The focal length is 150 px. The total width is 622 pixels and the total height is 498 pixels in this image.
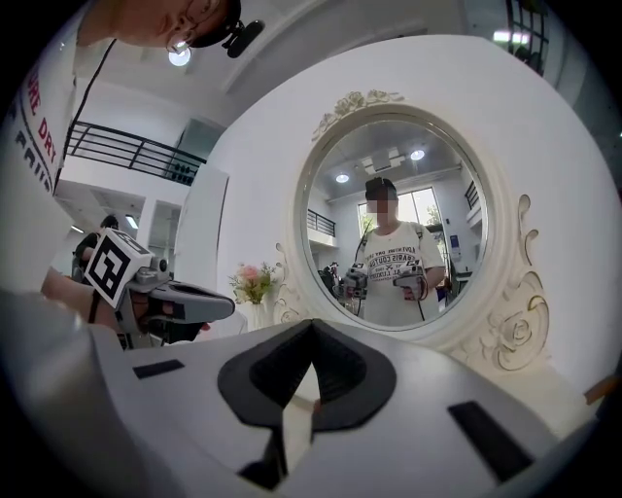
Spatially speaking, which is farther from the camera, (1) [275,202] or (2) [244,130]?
(2) [244,130]

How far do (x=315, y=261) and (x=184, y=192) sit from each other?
3697 millimetres

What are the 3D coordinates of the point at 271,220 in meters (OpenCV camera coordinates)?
(-0.155, -0.105, 0.549)

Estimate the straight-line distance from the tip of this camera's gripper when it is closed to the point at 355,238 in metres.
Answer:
0.278

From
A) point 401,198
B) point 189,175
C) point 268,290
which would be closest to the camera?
point 401,198

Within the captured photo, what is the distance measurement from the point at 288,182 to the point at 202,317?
19.85 inches

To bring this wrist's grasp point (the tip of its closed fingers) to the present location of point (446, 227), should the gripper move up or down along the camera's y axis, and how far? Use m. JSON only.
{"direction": "up", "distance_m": 0.093}

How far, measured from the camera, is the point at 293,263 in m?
0.409

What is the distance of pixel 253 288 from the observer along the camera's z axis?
1.490 feet

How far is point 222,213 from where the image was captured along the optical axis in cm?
106.1

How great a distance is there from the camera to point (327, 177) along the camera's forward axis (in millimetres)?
423

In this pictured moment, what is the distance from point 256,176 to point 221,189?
58.9cm

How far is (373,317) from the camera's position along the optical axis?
0.949ft

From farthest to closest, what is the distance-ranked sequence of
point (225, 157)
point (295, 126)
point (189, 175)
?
1. point (189, 175)
2. point (225, 157)
3. point (295, 126)

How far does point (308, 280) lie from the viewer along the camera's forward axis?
37.8cm

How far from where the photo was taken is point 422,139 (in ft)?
0.858

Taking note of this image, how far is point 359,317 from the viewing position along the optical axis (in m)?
0.305

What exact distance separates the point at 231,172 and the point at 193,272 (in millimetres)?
863

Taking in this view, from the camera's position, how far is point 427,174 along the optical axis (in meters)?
0.258

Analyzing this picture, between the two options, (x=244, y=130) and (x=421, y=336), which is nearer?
(x=421, y=336)

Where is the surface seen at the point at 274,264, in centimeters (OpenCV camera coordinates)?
(-12.6, 5.6, 48.3)

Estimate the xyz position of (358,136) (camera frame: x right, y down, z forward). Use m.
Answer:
(0.142, -0.341, 0.378)

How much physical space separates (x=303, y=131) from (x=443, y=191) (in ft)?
1.802

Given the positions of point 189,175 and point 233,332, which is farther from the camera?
point 189,175

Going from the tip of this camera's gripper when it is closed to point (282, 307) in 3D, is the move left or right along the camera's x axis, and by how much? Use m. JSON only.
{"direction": "left", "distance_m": 0.084}

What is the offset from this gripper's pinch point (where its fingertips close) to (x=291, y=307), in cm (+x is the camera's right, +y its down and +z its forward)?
(-5.4, 12.2, 29.9)

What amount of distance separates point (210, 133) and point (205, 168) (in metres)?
3.784
